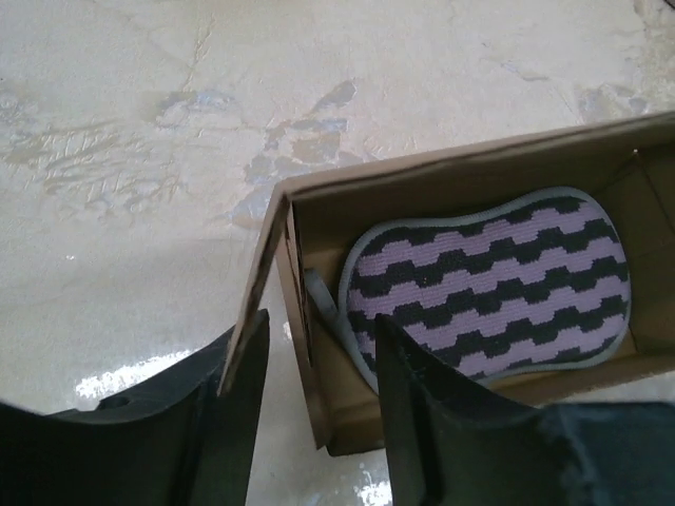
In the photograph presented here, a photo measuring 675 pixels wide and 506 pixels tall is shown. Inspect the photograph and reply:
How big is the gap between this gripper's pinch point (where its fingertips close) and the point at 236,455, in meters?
0.055

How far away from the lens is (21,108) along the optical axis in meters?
0.232

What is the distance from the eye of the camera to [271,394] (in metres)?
0.196

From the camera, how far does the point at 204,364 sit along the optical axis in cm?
9.6

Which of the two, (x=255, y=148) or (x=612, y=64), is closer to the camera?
(x=255, y=148)

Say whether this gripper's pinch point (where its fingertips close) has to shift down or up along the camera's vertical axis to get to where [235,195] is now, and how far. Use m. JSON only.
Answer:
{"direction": "up", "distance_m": 0.058}

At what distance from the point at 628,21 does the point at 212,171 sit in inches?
12.17

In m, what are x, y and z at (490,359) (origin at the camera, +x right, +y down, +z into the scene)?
(0.068, 0.048, 0.190)

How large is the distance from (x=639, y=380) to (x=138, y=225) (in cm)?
27.6

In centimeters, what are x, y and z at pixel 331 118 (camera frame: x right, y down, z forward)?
(-0.8, -8.3, 24.7)

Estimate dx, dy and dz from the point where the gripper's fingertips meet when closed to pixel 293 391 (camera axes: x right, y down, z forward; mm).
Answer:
(-16, 41, 49)

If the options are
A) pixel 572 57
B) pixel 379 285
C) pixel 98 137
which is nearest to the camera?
pixel 379 285

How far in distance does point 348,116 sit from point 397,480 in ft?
0.668

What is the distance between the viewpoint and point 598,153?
177 millimetres

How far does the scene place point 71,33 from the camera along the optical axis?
251 mm

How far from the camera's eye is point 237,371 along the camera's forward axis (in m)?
0.105

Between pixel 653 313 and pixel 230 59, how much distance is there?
0.277 m

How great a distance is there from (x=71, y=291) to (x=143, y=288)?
35mm

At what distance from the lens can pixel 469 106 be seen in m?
0.258

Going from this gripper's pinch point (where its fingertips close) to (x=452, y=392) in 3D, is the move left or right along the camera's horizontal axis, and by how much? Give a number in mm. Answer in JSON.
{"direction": "right", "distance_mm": 29}

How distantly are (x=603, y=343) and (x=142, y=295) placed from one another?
9.05 inches

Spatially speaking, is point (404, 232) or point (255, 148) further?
point (255, 148)

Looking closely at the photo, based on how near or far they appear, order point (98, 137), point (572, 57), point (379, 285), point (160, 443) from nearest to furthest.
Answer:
point (160, 443) → point (379, 285) → point (98, 137) → point (572, 57)

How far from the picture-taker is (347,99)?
25.2 cm

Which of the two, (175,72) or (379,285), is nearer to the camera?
(379,285)

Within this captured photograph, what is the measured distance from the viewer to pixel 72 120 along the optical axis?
0.233m

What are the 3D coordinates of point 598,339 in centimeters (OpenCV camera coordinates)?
(12.4, 4.1, 19.9)
